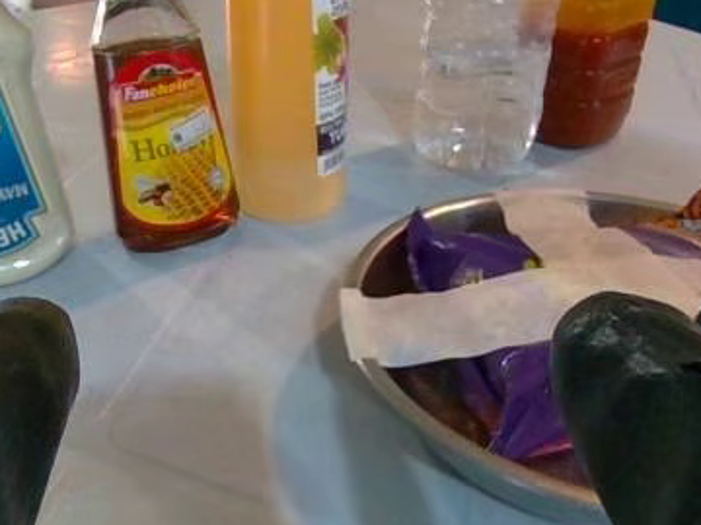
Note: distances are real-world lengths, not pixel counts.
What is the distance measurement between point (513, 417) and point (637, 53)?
0.29 meters

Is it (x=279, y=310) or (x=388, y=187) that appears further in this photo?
(x=388, y=187)

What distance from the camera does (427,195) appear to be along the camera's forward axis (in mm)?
397

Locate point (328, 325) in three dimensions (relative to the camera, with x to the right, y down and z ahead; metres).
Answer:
(-0.009, 0.024, 0.297)

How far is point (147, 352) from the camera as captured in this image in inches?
10.99

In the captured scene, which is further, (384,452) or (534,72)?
(534,72)

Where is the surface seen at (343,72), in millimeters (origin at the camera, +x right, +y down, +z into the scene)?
(-4, -83, 346)

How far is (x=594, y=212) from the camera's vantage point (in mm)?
304

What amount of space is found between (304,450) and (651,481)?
168 mm

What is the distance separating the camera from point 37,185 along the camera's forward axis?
30.7 cm

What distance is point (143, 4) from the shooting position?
0.989 feet

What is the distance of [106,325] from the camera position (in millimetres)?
292

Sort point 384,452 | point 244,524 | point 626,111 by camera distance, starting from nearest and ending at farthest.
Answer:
point 244,524 → point 384,452 → point 626,111

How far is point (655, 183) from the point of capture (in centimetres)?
41.5

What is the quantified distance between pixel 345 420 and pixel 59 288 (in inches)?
5.54

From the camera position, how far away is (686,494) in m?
0.08

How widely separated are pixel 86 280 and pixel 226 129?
17.1 cm

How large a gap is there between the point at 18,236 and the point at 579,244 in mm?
216

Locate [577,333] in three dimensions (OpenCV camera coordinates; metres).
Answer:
(0.028, 0.009, 0.101)

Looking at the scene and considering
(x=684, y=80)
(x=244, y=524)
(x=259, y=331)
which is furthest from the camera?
(x=684, y=80)

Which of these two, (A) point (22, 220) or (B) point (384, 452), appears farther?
(A) point (22, 220)

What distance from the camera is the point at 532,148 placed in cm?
45.1

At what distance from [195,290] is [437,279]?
4.05 inches
